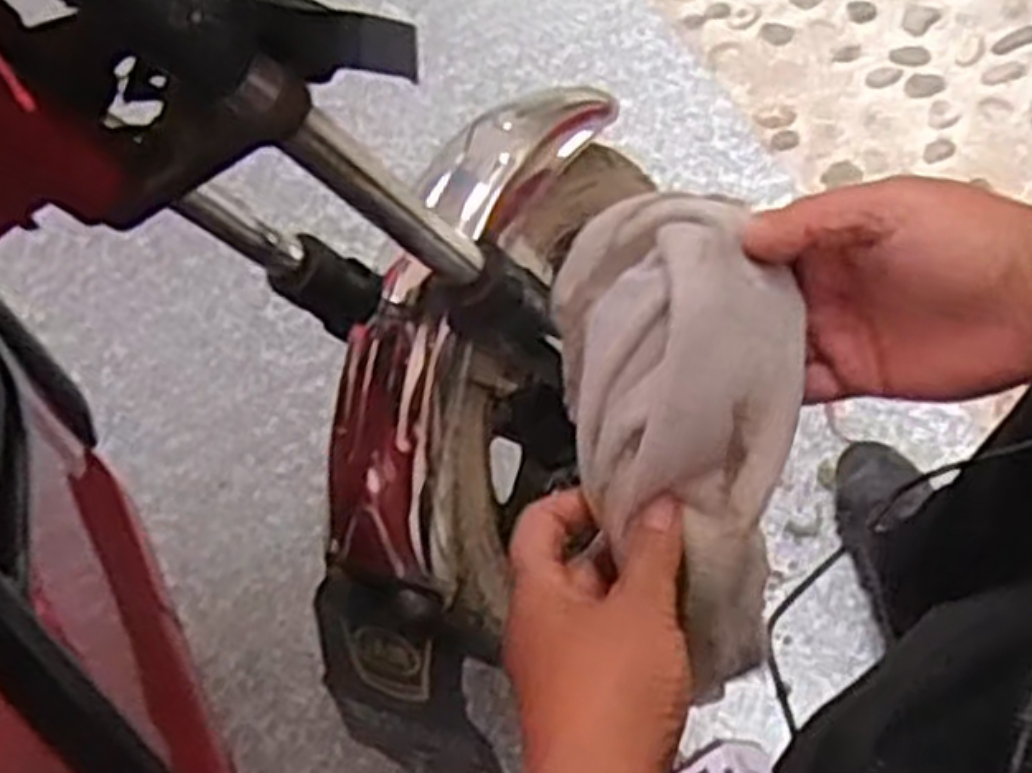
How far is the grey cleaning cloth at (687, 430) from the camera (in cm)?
45.6
